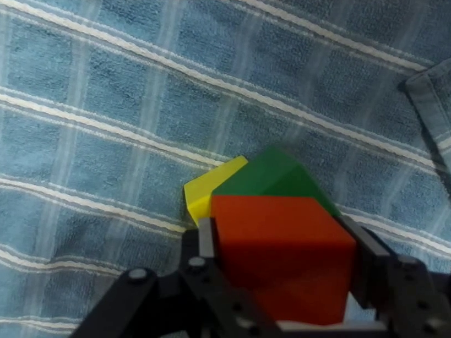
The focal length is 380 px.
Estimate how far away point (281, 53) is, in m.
0.250
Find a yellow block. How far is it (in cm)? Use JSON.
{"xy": [200, 187], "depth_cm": 26.2}
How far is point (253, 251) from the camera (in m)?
0.137
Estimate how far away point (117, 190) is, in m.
0.274
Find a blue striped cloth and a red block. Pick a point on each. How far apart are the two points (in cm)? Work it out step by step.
Blue striped cloth: pixel (48, 104), depth ~ 25.2 cm
Red block: pixel (286, 245), depth ~ 13.6 cm
Gap across the image ~ 15.3 cm
Depth gap = 25.2 - 13.6 = 11.6 cm
Total distance = sqrt(gap across the image**2 + depth gap**2) = sqrt(15.3**2 + 11.6**2) = 19.2 cm
